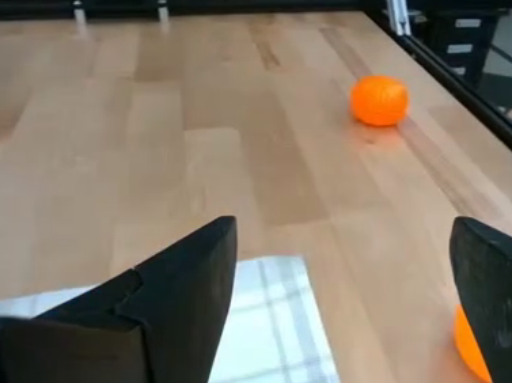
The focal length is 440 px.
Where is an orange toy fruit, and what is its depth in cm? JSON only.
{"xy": [379, 94], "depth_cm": 39.4}
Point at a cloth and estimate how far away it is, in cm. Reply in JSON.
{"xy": [273, 367], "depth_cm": 20.9}
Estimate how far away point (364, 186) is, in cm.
33.7
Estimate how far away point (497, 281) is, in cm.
8.2
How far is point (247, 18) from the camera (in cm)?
63.7
